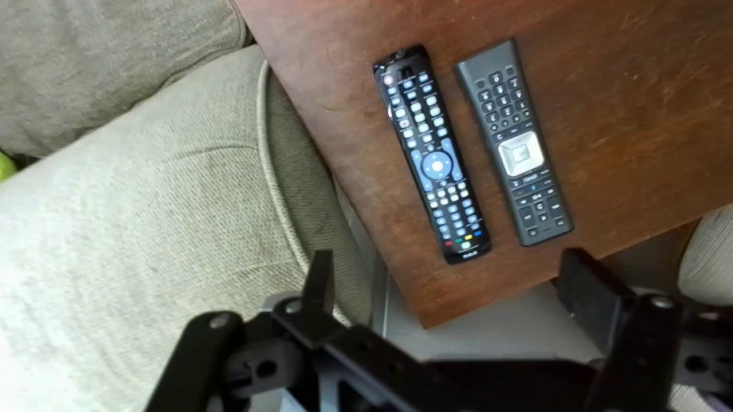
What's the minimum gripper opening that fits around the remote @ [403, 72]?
About 4.7cm

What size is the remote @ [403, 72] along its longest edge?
About 20.8cm

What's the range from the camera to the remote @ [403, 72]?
About 35.7cm

